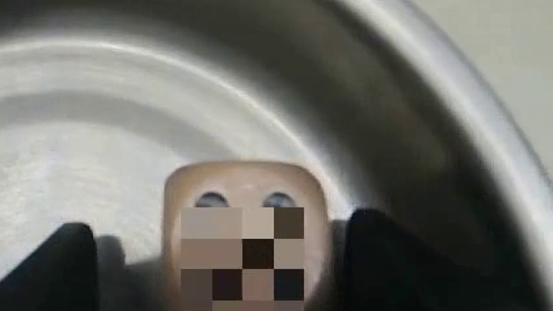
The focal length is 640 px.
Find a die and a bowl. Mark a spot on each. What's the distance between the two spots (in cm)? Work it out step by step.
Die: at (247, 240), depth ~ 10.5 cm
Bowl: at (22, 33), depth ~ 14.3 cm
Difference across the image ~ 6.0 cm
Depth difference = 14.3 - 10.5 = 3.8 cm
Total distance = sqrt(difference across the image**2 + depth difference**2) = sqrt(6.0**2 + 3.8**2) = 7.1 cm
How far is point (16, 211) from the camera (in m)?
0.138
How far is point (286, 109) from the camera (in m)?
0.136
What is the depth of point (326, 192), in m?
0.133
